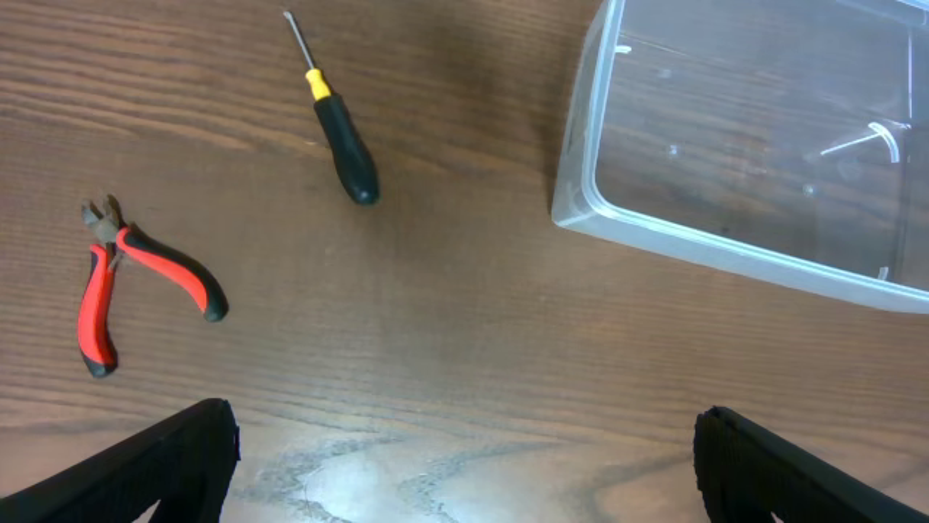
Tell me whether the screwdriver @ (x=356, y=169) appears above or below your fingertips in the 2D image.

above

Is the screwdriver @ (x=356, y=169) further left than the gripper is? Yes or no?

yes

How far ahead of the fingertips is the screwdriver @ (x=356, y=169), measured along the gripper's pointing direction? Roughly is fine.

roughly 0.24m

